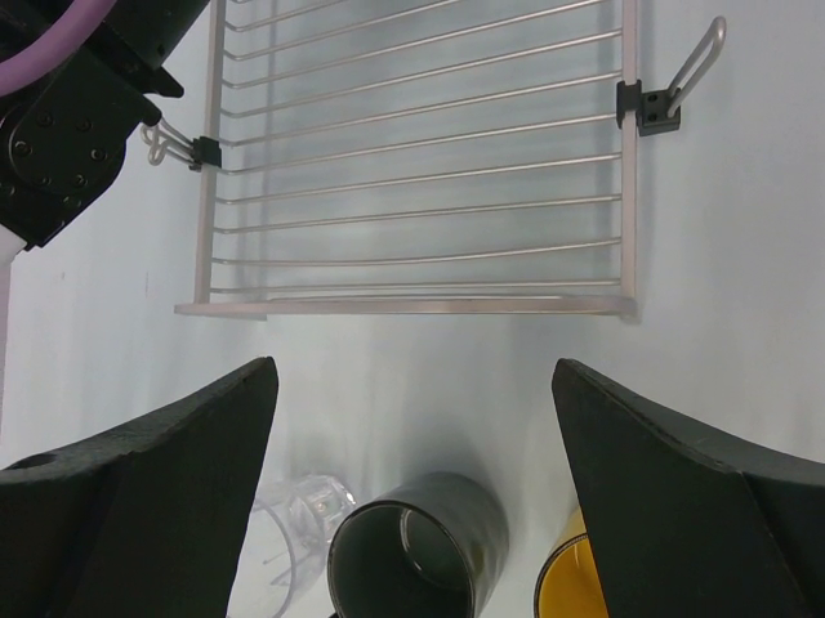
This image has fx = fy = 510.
<question>Going straight to the cup from the dark grey mug, does the wrist move toward the image's right or left side?</question>
<answer>Right.</answer>
<question>One person says the cup is left of the dark grey mug in the camera view; another says right. Which word did the correct person use: right or left?</question>
<answer>Right.</answer>
